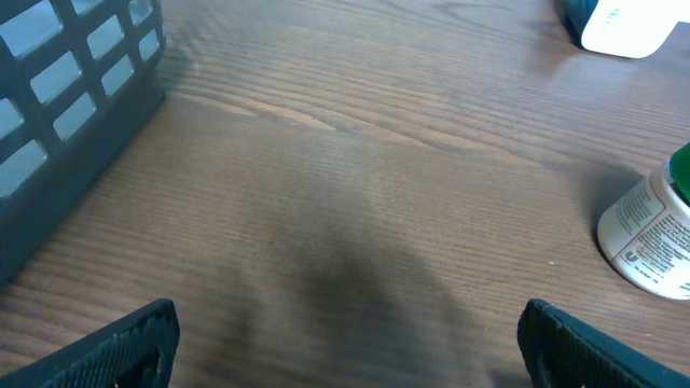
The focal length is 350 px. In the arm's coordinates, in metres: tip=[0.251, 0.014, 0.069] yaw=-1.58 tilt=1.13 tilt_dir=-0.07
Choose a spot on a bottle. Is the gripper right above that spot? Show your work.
Bottle: at (652, 236)
Going straight down, the gripper lands at: (322, 378)
Error right in the image ≈ 0.171 m
Error up in the image ≈ 0.066 m
Image right, in the arm's axes = (cos(yaw), sin(yaw)) = (cos(-1.58), sin(-1.58)) = (-0.009, -1.000)
Image up, in the arm's axes = (-sin(yaw), cos(yaw)) = (1.000, -0.009)
Move = error right * image right + error up * image up = 0.171 * (-0.009, -1.000) + 0.066 * (1.000, -0.009) = (0.064, -0.172) m
Target = tip + move = (0.251, 0.014) + (0.064, -0.172) = (0.315, -0.158) m
Length of the move = sqrt(0.064^2 + (-0.172)^2) = 0.184 m
Lined up (within 0.02 m)? 0.184 >= 0.02, so no
